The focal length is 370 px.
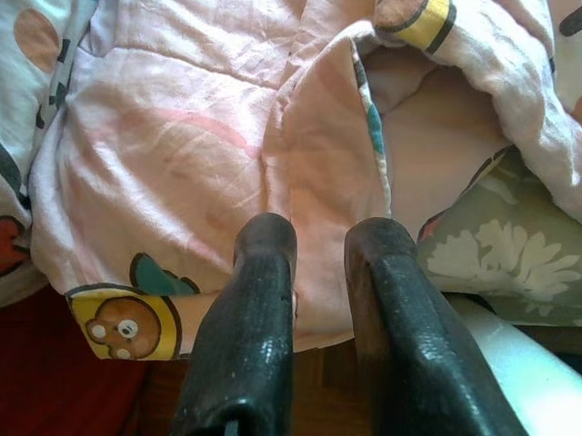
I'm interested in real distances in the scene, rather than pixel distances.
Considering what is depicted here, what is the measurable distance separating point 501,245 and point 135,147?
25.5 centimetres

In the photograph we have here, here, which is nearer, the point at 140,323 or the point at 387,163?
the point at 387,163

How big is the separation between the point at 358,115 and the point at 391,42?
41 millimetres

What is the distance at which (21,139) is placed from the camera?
23.1cm

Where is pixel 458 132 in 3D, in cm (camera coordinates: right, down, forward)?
(9.3, -4.9, 20.6)

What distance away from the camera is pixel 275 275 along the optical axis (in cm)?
7.1

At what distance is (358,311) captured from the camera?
0.084 meters

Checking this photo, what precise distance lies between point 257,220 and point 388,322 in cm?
5.1

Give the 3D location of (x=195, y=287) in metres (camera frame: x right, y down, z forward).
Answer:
(-0.070, 0.048, 0.255)

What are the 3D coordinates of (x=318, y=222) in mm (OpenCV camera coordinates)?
(13, 2, 203)

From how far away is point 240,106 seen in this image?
0.237 meters

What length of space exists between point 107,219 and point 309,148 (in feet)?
0.473

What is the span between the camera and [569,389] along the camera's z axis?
0.657 ft

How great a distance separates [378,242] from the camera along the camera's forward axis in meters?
0.084

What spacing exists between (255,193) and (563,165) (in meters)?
0.176

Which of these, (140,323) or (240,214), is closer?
(240,214)

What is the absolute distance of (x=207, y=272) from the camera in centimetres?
24.5

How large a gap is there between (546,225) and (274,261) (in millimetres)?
241

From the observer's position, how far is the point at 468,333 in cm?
6.1

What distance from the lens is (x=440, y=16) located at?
0.168 metres
